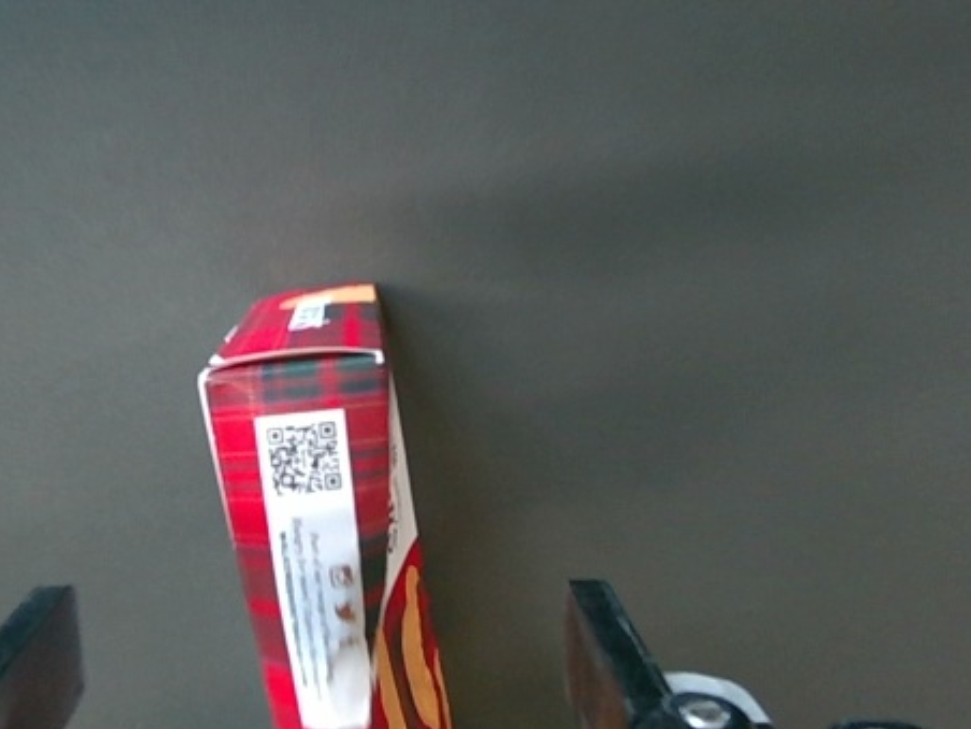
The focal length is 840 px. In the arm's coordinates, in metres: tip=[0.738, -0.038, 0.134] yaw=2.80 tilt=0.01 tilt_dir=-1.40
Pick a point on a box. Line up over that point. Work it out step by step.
Box: at (325, 568)
Where the gripper would land: (323, 536)
Gap right in the image: about 0.000 m
Gap up in the image: about -0.009 m
Image right, in the arm's axes = (cos(yaw), sin(yaw)) = (cos(2.80), sin(2.80)) = (-0.942, 0.335)
Image up, in the arm's axes = (-sin(yaw), cos(yaw)) = (-0.335, -0.942)
Move = gap right * image right + gap up * image up = 0.000 * (-0.942, 0.335) + (-0.009) * (-0.335, -0.942) = (0.003, 0.008) m
Goal = tip + move = (0.738, -0.038) + (0.003, 0.008) = (0.741, -0.030) m
Distance to move = sqrt(0.003^2 + 0.008^2) = 0.009 m
Lined up before the move (within 0.02 m)? 0.009 < 0.02, so yes
